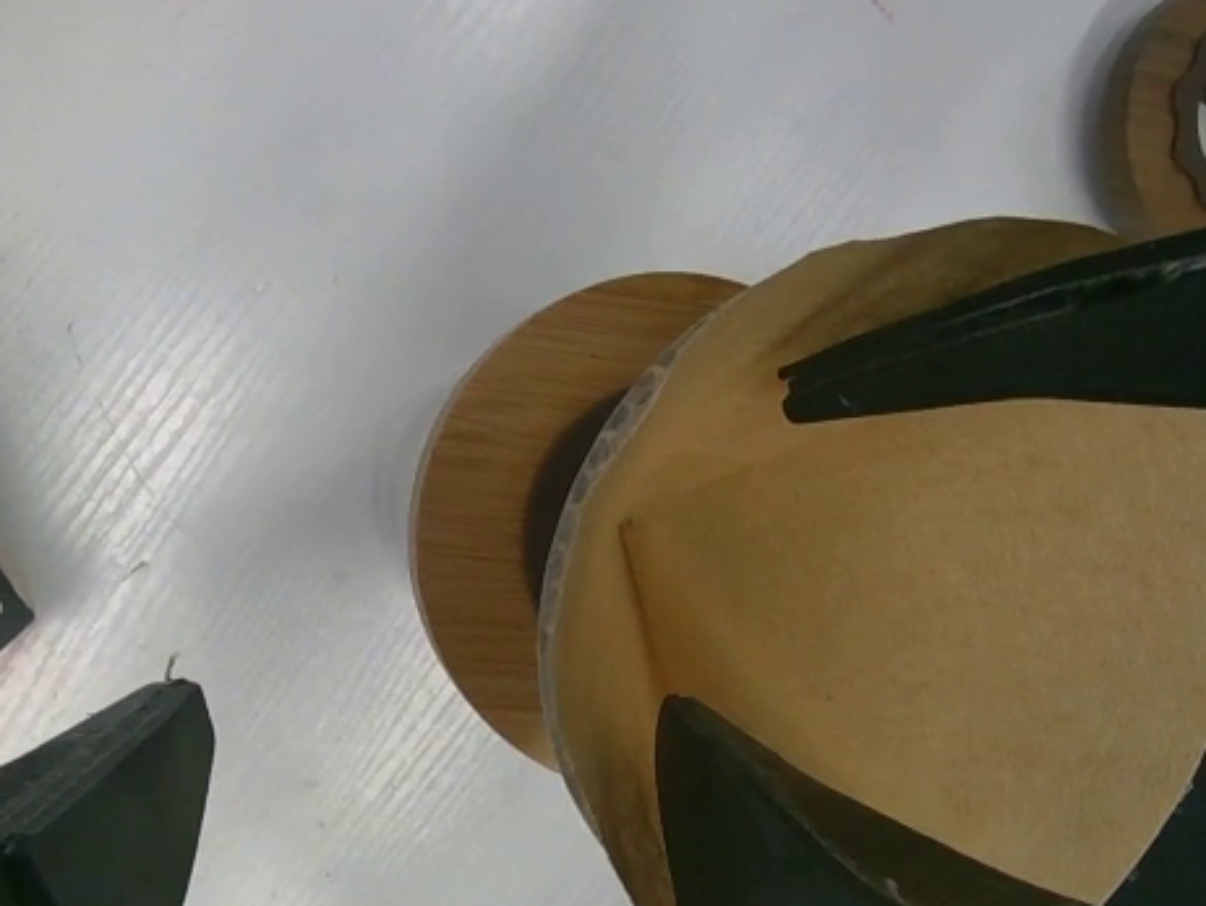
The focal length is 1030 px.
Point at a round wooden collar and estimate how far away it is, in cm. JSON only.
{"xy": [515, 429], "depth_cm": 18.7}
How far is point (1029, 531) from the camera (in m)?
0.145
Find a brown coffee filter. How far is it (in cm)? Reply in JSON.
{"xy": [967, 609], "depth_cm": 14.8}
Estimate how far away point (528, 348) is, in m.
0.186
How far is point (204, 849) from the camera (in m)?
0.332
